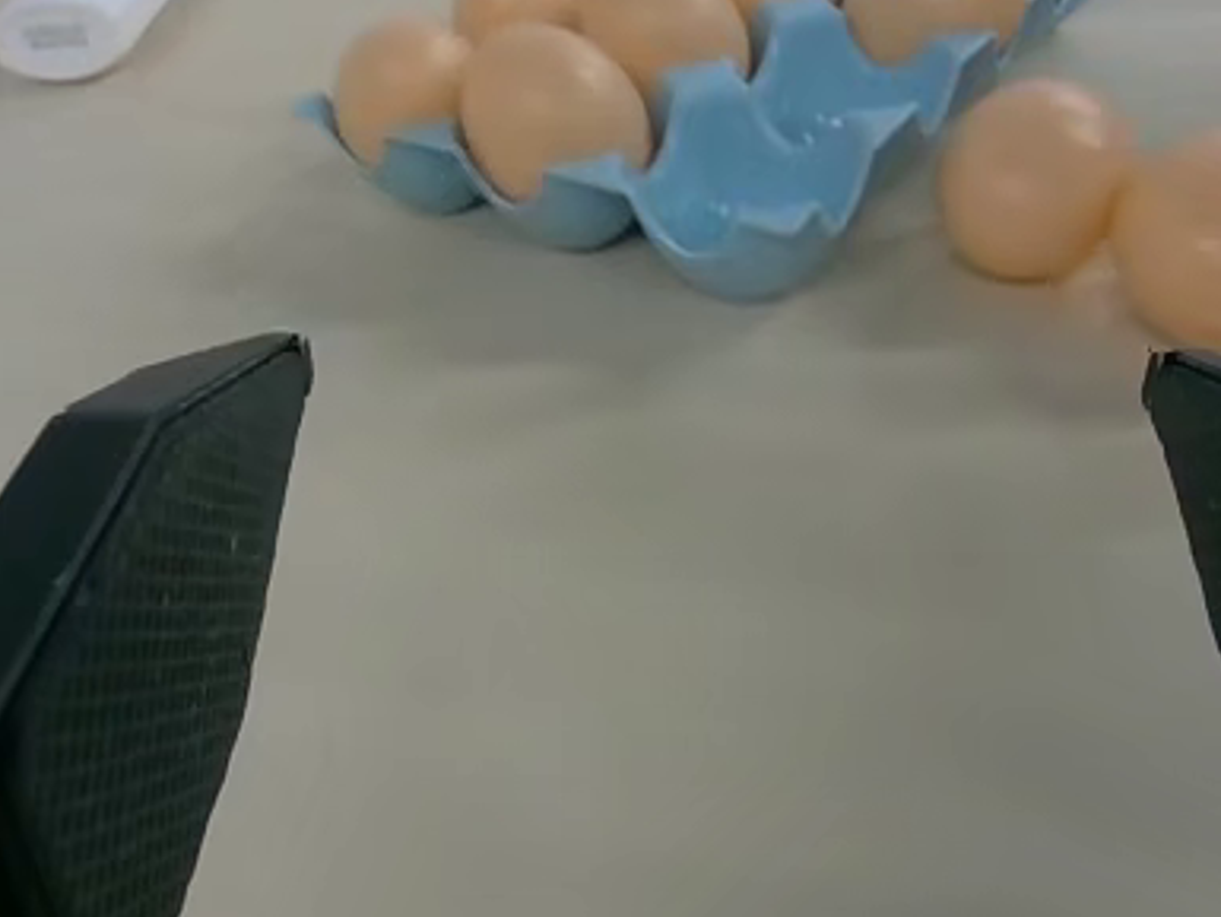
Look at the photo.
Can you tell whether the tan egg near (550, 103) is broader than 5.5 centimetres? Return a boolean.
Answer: False
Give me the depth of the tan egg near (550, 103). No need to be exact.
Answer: Around 27 centimetres
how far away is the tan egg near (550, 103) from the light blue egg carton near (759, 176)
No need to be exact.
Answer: Around 5 centimetres
